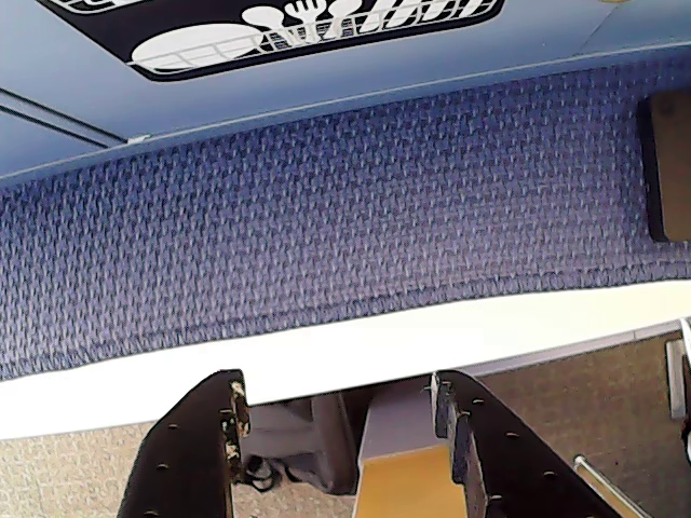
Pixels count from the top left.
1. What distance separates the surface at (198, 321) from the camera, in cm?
The surface at (198, 321) is at a depth of 34.8 centimeters.
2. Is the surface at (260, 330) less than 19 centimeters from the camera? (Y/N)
N
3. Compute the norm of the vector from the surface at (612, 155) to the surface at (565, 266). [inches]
The vector from the surface at (612, 155) to the surface at (565, 266) has a length of 2.3 inches.
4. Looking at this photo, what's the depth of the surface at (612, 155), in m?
The surface at (612, 155) sits 0.335 meters from the camera.
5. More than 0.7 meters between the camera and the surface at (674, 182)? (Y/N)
N
